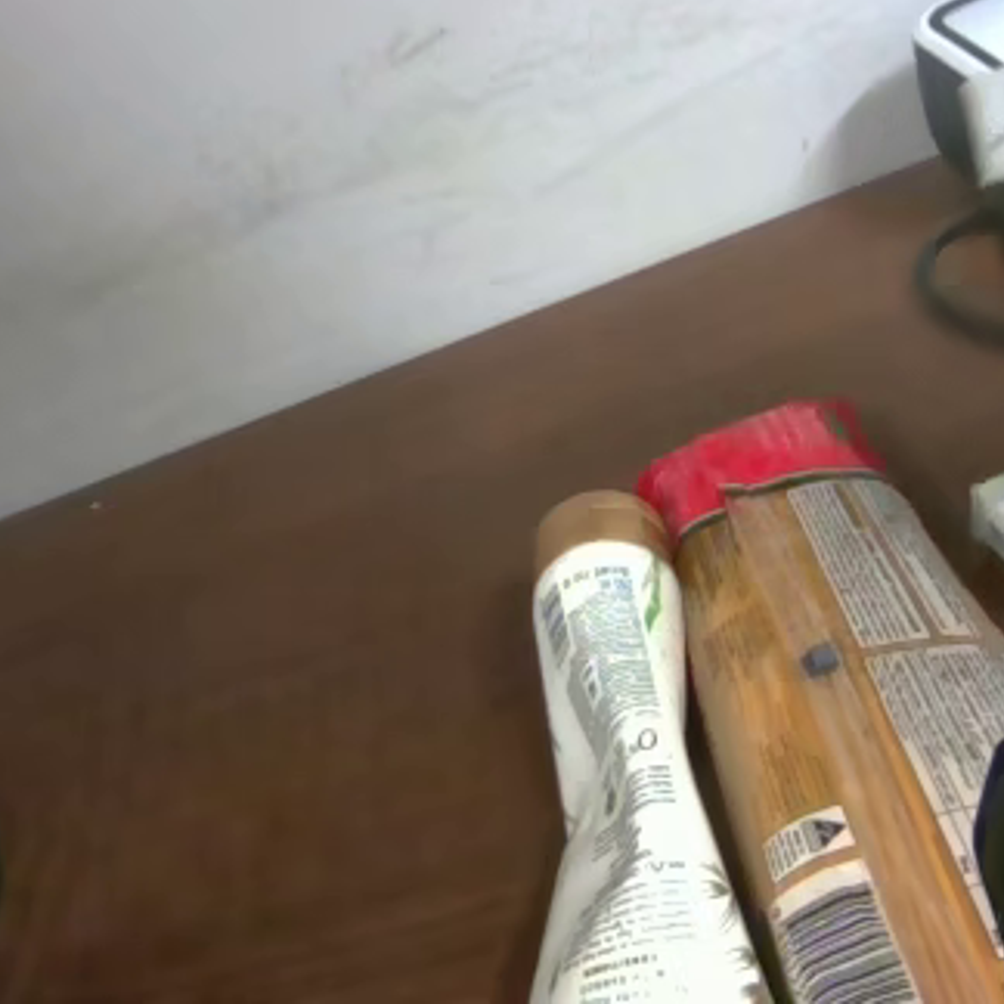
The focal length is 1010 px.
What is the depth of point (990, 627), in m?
0.268
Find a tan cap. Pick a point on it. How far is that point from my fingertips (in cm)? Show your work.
Where the fingertips would meet: pixel (484, 805), depth ≈ 9.5 cm
Tan cap: pixel (602, 512), depth ≈ 32.8 cm
Ahead = object depth - fingertip depth = 32.8 - 9.5 = 23.3 cm
Right of the fingertips ≈ 3.6 cm
Down from the fingertips ≈ -1.3 cm
Distance = √(ahead² + right² + down²) = √(23.3² + 3.6² + (-1.3)²) = 23.6 cm
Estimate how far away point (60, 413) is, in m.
0.664
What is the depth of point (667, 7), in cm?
53.7
